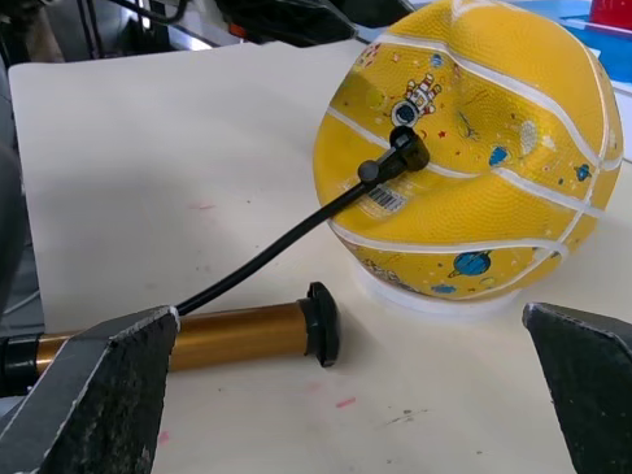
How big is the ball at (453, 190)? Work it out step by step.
Real span ≈ 14.9 cm
Edge pixels: (412, 293), (525, 12)
Span in pixels = √((525 - 412)² + (293 - 12)²) = 303 px
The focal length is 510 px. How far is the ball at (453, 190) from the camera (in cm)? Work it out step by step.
Depth = focal length · real span / span in pixels = 510 · 14.9 / 303 = 25.1 cm
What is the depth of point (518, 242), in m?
0.236
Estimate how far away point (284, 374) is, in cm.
27.4
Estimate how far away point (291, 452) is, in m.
0.236
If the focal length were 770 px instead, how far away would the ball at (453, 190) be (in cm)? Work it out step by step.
Depth = focal length · real span / span in pixels = 770 · 14.9 / 303 = 37.9 cm
